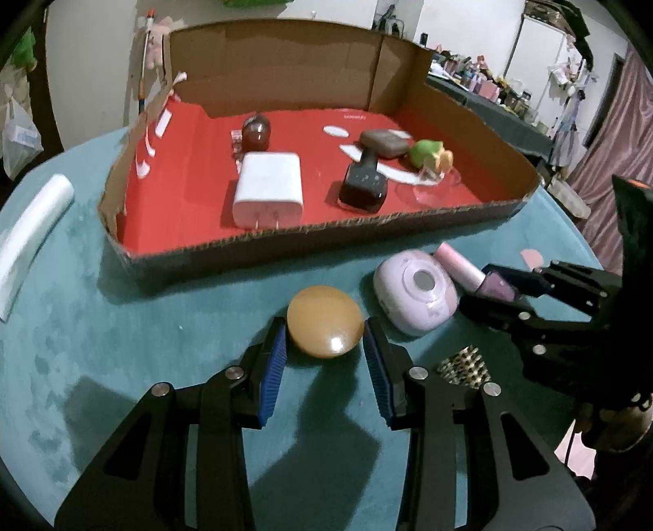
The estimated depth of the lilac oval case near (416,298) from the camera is 12.7 cm.
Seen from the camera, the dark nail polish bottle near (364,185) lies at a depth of 17.7 cm.
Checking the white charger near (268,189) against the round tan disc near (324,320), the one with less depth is the round tan disc.
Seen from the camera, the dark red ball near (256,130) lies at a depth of 21.3 cm.
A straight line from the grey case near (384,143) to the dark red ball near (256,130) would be 13.2 cm long.
